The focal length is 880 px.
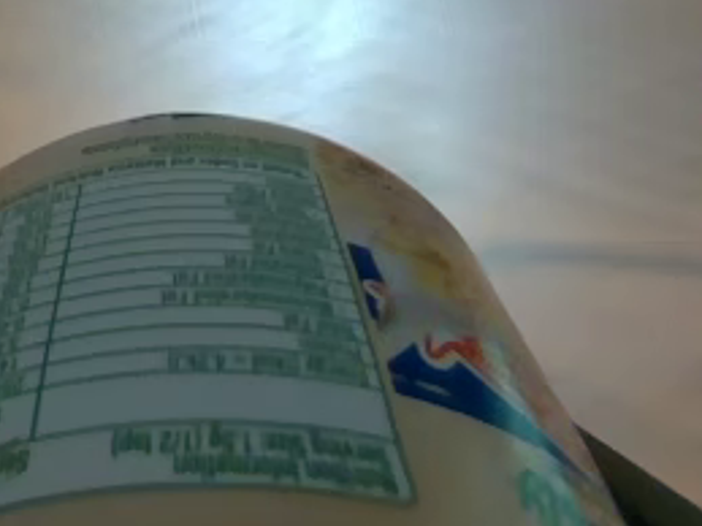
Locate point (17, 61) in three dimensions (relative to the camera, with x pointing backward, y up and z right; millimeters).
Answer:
(-224, 55, -90)

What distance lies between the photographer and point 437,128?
0.727 ft

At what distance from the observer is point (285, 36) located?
0.677ft

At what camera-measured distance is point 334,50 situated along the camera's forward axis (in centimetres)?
20.8

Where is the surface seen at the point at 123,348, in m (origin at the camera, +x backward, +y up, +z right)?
(-0.058, -0.006, -0.015)

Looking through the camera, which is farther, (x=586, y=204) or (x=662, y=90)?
(x=586, y=204)

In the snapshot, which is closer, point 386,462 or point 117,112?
point 386,462

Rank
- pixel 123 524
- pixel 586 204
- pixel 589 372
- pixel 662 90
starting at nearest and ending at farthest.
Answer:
pixel 123 524 → pixel 662 90 → pixel 586 204 → pixel 589 372

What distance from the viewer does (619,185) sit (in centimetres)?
22.7

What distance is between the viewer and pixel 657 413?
0.293 metres

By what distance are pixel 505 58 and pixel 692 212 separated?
0.205ft

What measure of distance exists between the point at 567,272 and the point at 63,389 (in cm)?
21.0

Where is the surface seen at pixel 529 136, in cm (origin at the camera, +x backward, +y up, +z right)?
(-21.9, 3.0, 4.1)

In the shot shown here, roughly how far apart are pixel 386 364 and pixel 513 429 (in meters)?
0.010

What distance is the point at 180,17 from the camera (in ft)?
0.677

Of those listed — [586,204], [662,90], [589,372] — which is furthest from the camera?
[589,372]

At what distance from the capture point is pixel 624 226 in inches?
9.32

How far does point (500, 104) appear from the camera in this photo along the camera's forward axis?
0.699ft

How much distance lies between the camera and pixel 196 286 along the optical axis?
6.2 cm

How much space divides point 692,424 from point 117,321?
264 millimetres

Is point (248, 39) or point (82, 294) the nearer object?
point (82, 294)
